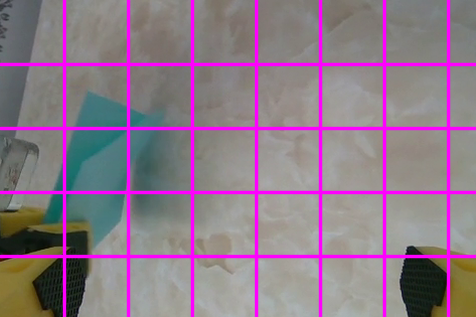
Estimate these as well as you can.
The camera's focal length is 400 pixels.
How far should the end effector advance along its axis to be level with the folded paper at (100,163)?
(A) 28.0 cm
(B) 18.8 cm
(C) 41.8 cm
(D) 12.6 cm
B
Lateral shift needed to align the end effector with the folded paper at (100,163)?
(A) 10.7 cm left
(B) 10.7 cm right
A
